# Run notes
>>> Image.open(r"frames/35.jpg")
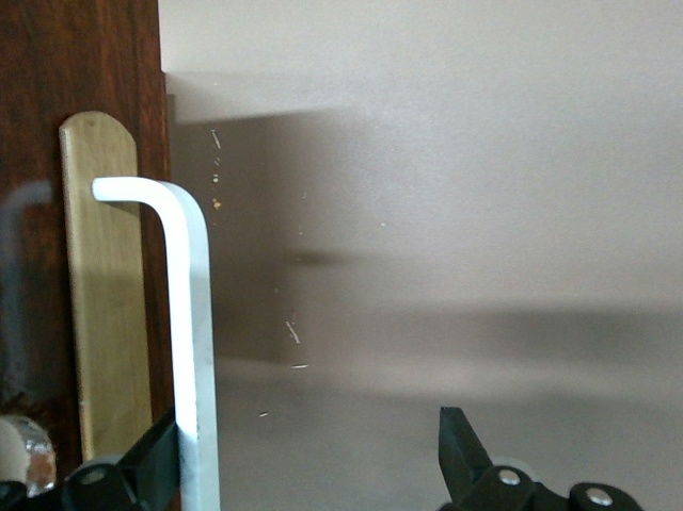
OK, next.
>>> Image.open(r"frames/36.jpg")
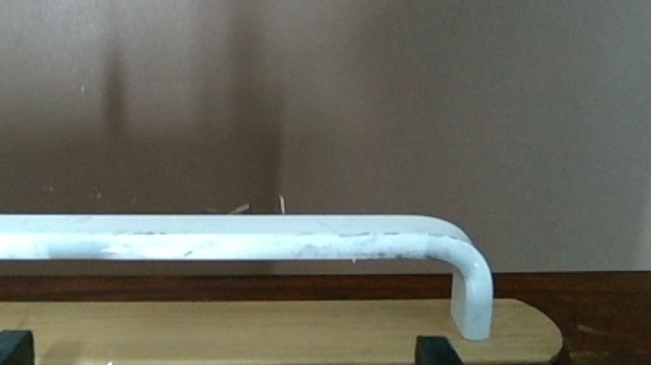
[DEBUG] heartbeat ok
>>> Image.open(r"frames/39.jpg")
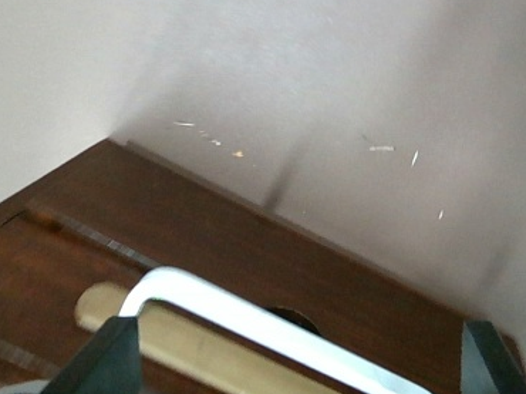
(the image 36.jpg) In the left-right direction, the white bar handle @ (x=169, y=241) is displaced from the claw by 0.013 meters left.
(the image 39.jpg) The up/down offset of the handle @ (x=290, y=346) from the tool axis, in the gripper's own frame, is 0.048 meters down.
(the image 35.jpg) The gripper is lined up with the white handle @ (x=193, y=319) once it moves 0.036 meters left and 0.047 meters up.
